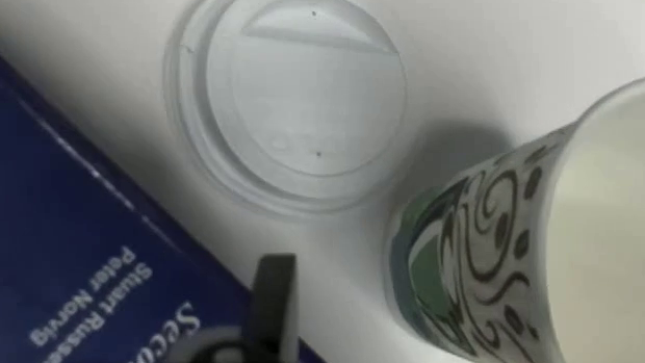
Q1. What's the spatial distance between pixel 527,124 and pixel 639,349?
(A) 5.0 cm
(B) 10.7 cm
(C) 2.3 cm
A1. B

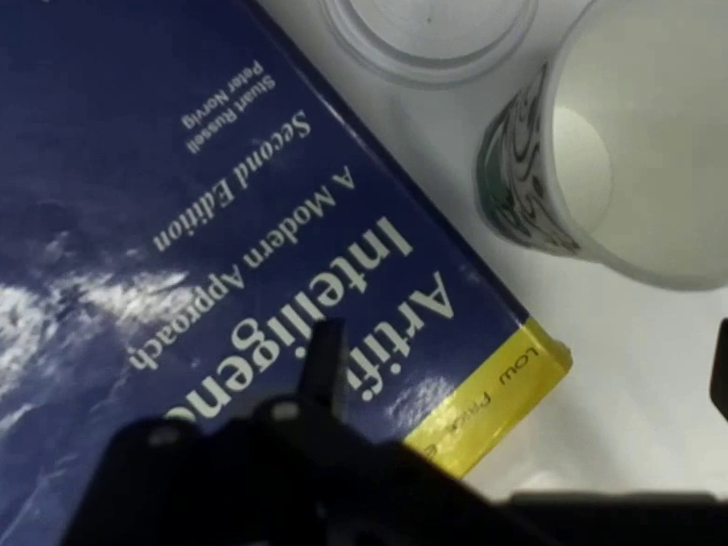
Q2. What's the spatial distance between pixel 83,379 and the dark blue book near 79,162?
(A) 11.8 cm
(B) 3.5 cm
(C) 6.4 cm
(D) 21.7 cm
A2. C

